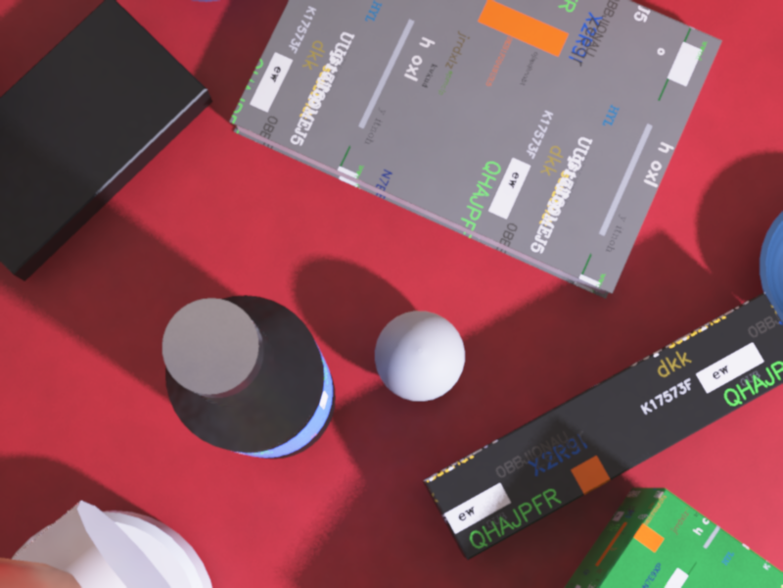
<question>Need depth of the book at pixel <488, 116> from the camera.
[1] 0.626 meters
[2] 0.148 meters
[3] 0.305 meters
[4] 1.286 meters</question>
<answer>[1]</answer>
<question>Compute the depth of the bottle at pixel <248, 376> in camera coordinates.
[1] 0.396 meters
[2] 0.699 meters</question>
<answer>[1]</answer>
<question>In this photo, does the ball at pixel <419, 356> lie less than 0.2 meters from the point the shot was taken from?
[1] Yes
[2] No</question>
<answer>[2]</answer>
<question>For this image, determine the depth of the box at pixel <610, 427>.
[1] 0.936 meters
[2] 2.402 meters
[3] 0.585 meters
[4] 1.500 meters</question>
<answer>[3]</answer>
